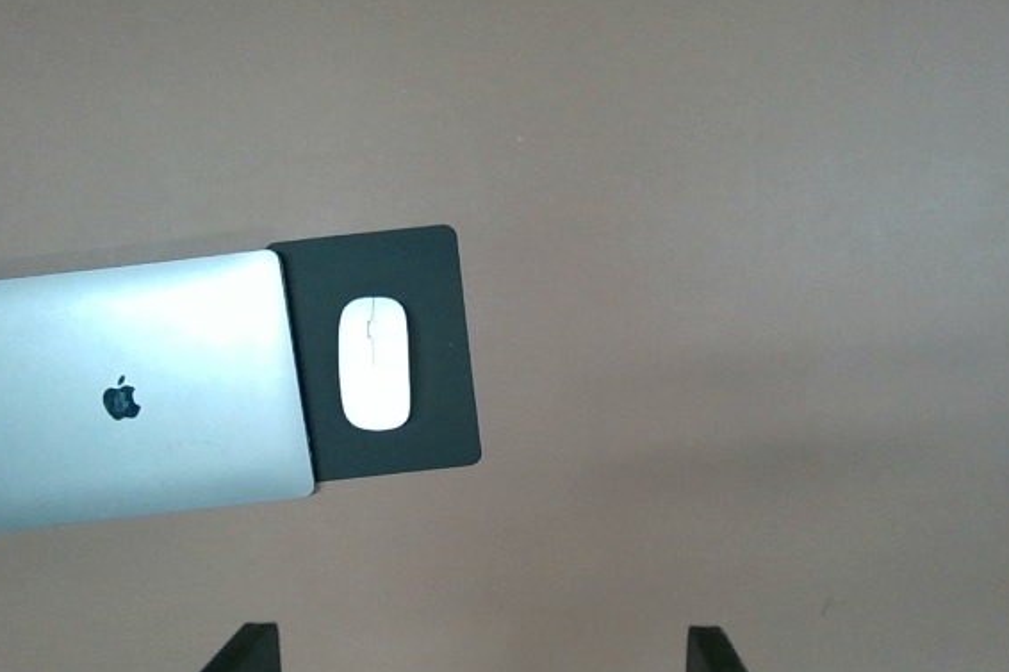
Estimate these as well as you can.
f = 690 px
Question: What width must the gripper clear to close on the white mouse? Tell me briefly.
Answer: The white mouse: about 58 mm.

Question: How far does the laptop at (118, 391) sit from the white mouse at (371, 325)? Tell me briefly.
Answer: Approximately 221 mm.

